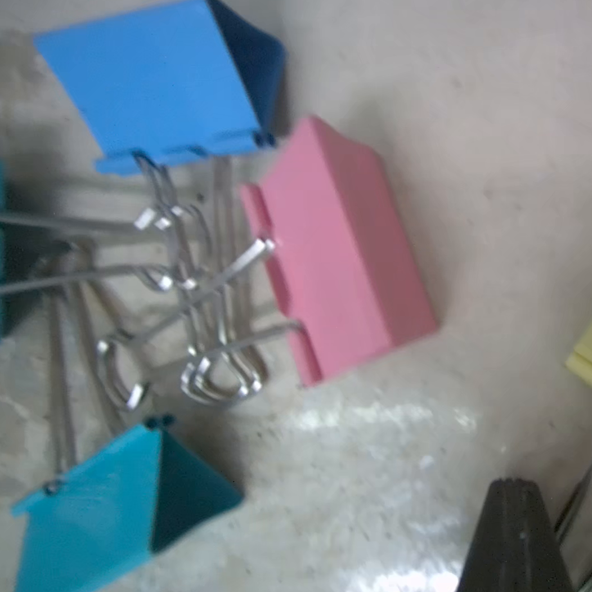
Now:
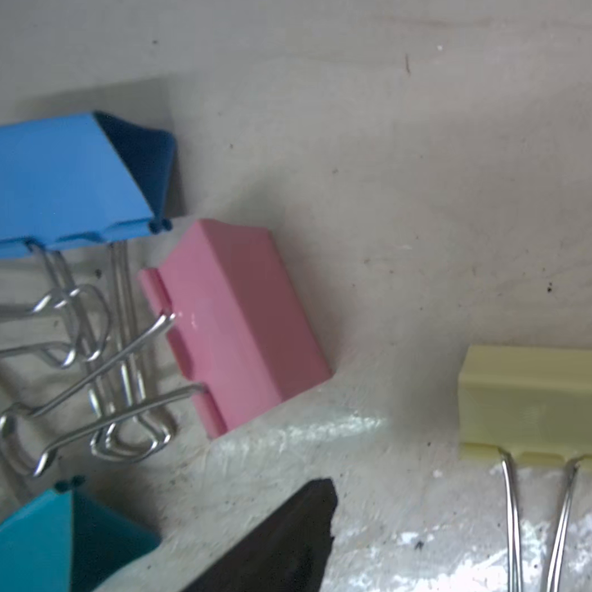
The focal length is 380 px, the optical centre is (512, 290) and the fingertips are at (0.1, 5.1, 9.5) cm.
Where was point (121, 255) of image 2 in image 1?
[224, 180]
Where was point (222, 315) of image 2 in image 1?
[328, 239]
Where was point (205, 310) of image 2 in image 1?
[308, 234]
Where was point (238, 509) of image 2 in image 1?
[326, 475]
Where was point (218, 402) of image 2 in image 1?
[315, 345]
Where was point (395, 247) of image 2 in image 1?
[524, 176]
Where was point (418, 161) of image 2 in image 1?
[559, 69]
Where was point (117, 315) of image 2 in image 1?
[217, 245]
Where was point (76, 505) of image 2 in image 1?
[164, 446]
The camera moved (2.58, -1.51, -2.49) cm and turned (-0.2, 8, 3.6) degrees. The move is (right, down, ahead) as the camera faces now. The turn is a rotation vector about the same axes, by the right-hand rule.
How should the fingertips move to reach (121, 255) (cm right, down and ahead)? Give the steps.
Match in image 1: (224, 180)
Lens distortion: small
Corrected for the turn = (224, 180) rotated by (0.2, -8, -3.6) degrees = (122, 187)
Parallax in y = 187 − 255 = -68 px
Pixels from centre = 187 − 290 = -103 px
Depth = (focal length × move down − pixels from centre × move ahead) / parallax = (380 × (-1.51) − (-103) × (-2.49)) / (-68) = (-573.8 − 256.47) / (-68) = -830.27 / (-68) = 12.2 cm
Right of the camera = (x − centre x) × depth / focal length = (121 − 512) × 12.2 / 380 = -12.6 cm
Down from the camera = (y − centre y) × depth / focal length = (255 − 290) × 12.2 / 380 = -1.1 cm
From the fingertips = (right, down, depth) − fingertips = (-12.6, -1.1, 12.2) − (0.1, 5.1, 9.5) = (-12.7, -6.2, 2.7) cm
If I closed now, would that point be between the fingertips? no
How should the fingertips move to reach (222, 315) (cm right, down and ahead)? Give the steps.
Match in image 1: (328, 239)
Lens distortion: small
Corrected for the turn = (328, 239) rotated by (0.2, -8, -3.6) degrees = (254, 248)
Parallax in y = 248 − 315 = -67 px
Pixels from centre = 248 − 290 = -42 px
Depth = (focal length × move down − pixels from centre × move ahead) / parallax = (380 × (-1.51) − (-42) × (-2.49)) / (-67) = (-573.8 − 104.58) / (-67) = -678.38 / (-67) = 10.1 cm
Right of the camera = (x − centre x) × depth / focal length = (222 − 512) × 10.1 / 380 = -7.7 cm
Down from the camera = (y − centre y) × depth / focal length = (315 − 290) × 10.1 / 380 = 0.7 cm
From the fingertips = (right, down, depth) − fingertips = (-7.7, 0.7, 10.1) − (0.1, 5.1, 9.5) = (-7.8, -4.4, 0.6) cm
If I closed now, would that point be between the fingertips? no
